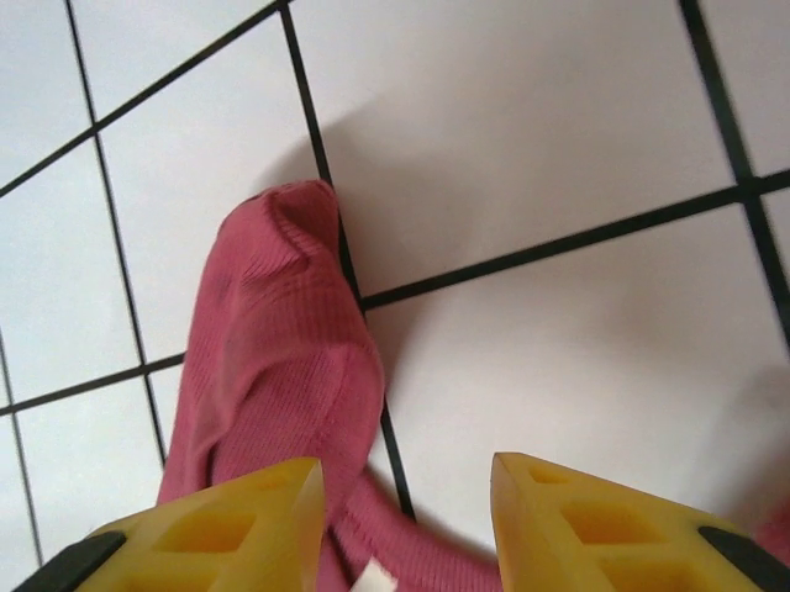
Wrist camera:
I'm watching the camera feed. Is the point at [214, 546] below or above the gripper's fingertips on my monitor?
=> below
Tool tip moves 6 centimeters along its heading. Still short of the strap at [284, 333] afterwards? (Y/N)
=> N
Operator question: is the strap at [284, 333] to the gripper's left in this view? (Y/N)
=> Y
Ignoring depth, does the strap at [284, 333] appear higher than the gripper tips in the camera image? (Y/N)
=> Y
